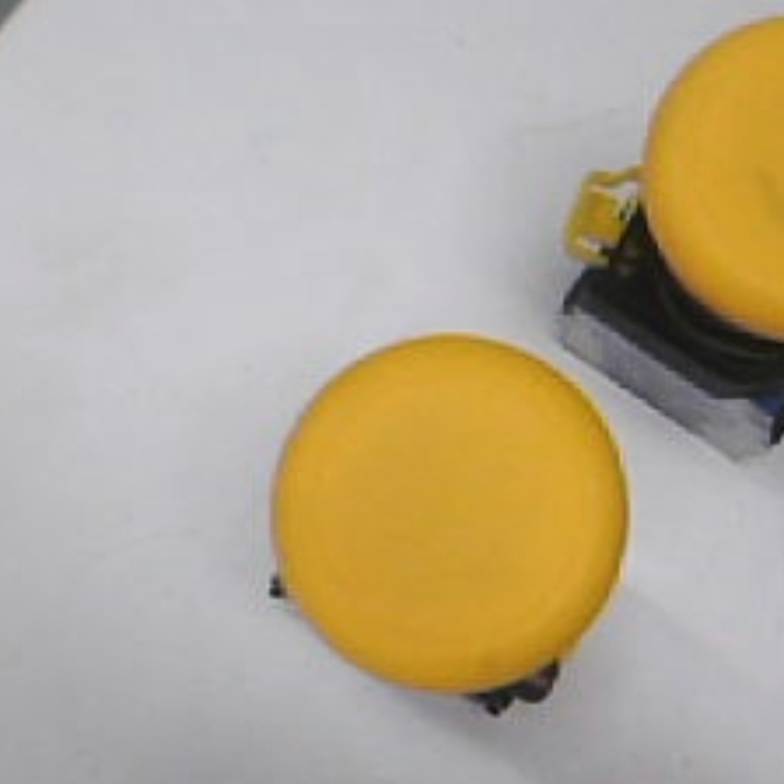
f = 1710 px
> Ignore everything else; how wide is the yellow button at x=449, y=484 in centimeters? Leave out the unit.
3.7
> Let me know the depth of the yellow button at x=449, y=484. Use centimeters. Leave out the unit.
18.1
